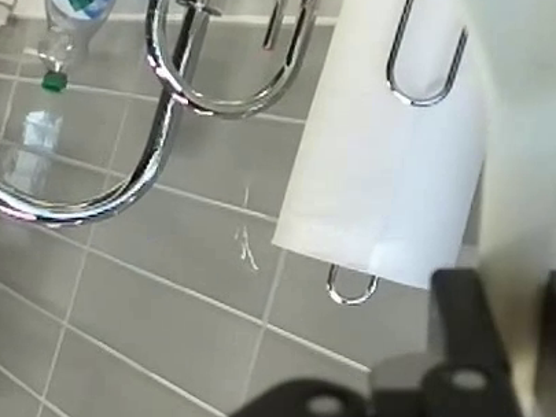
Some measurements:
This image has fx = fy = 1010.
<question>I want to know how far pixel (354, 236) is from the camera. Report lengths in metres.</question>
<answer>0.67 metres.</answer>
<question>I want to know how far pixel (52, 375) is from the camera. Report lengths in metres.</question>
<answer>1.31 metres.</answer>
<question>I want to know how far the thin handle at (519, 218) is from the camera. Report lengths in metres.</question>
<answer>0.16 metres.</answer>
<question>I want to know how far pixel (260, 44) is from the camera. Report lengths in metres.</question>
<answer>1.02 metres.</answer>
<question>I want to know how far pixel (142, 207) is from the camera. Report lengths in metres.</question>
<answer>1.22 metres.</answer>
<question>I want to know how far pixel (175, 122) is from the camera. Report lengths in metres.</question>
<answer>1.11 metres.</answer>
